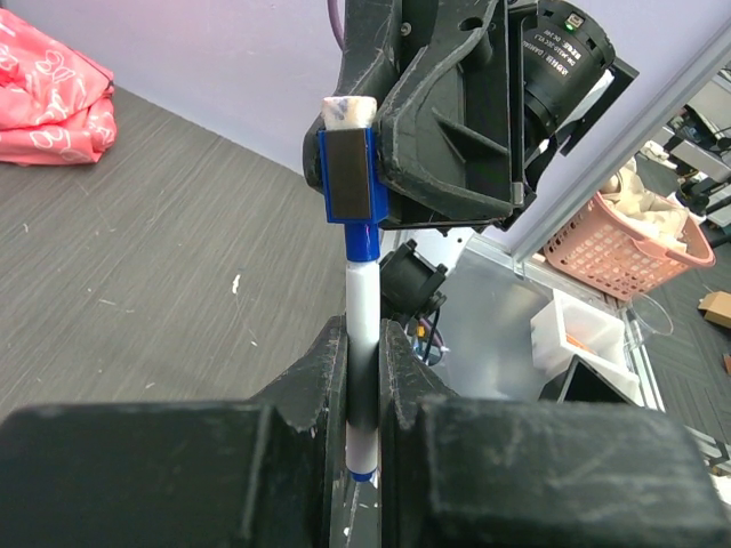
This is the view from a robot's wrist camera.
**Question:** From the point at (x=41, y=158), how far is the point at (x=221, y=231)? (Unit: m)
**Answer:** 0.24 m

**Question:** From the point at (x=46, y=522), how far is the point at (x=666, y=375)? (Unit: m)
**Answer:** 2.82 m

**Question:** From the point at (x=423, y=248), how far is the point at (x=104, y=252)? (Unit: m)
**Answer:** 0.39 m

**Question:** Judge whether the point at (x=46, y=522) lies more than 0.067 m away from the camera. (Y/N)
**Answer:** N

**Question:** Would you say the point at (x=104, y=252) lies more than 0.3 m from where the camera is? (Y/N)
**Answer:** Y

**Question:** Does the point at (x=38, y=140) lie farther from the camera than the point at (x=666, y=375)? (Y/N)
**Answer:** N

**Question:** What is the distance between the camera and the point at (x=221, y=231)? (Unit: m)
**Answer:** 0.64 m

